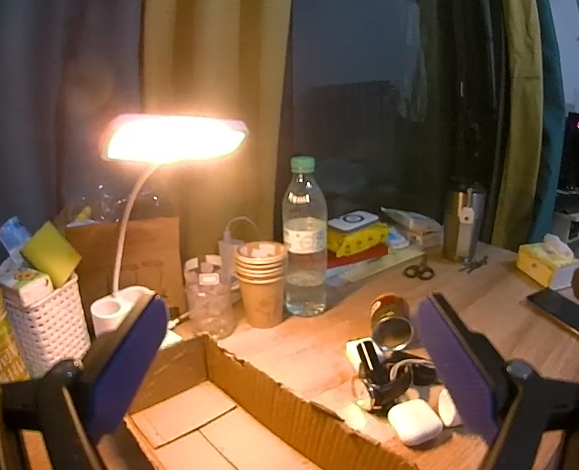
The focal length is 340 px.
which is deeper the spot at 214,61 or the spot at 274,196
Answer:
The spot at 274,196
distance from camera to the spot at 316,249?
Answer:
0.477 m
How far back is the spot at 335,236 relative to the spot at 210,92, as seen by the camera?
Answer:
0.132 m
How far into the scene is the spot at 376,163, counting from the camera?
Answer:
0.986 m
